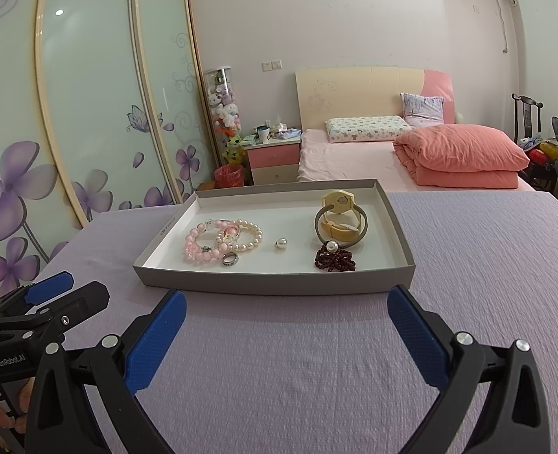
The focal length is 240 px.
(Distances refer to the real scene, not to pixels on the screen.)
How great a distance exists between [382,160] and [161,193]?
144.6 centimetres

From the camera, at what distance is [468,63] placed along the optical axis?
140.1 centimetres

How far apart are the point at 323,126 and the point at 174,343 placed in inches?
82.58

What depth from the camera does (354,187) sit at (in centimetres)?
38.2

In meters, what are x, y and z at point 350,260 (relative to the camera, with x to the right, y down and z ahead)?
(0.083, 0.039, 0.272)

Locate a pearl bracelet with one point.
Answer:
(245, 235)

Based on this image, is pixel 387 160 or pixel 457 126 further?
pixel 387 160

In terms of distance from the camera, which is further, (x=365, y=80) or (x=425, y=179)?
(x=365, y=80)

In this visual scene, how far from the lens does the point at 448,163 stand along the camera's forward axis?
0.870 m

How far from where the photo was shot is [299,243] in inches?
12.47

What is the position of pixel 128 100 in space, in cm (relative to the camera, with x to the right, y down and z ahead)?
(-92.7, -75.3, 112.3)

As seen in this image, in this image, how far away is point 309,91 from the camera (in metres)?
1.850

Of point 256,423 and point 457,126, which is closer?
point 256,423

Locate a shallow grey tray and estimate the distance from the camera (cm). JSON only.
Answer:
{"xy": [276, 283], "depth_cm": 23.4}

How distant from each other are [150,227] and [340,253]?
0.353 m

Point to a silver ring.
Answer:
(230, 259)

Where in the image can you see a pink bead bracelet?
(199, 245)

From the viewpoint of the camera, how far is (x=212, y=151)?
2.244m

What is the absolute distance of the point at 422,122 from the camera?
1.619 m

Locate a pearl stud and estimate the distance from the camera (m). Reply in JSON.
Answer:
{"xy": [281, 243], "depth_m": 0.311}

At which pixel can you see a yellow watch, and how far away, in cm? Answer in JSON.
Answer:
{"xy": [341, 215], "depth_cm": 35.5}

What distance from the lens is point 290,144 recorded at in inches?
73.15

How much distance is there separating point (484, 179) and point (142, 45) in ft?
7.060
